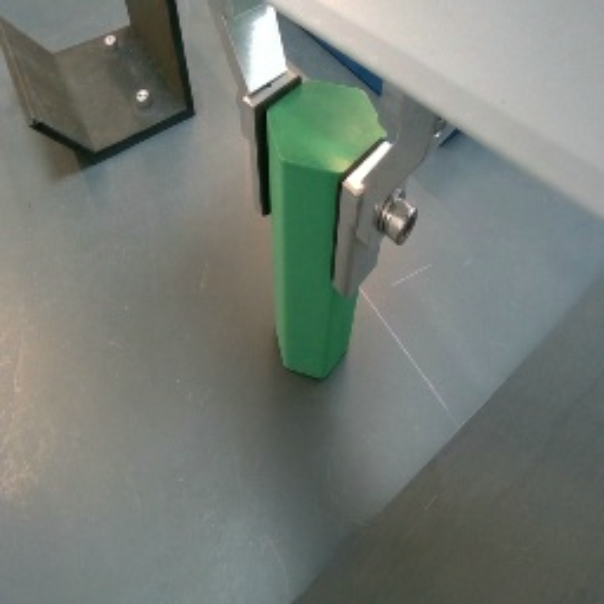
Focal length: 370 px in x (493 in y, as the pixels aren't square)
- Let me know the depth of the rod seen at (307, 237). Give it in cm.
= 13.4
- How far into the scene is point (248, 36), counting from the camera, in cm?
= 12.5
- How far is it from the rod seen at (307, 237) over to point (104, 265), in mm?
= 151
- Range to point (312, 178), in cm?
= 11.8
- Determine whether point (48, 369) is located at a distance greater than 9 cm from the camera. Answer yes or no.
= yes
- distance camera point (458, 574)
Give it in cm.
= 11.9
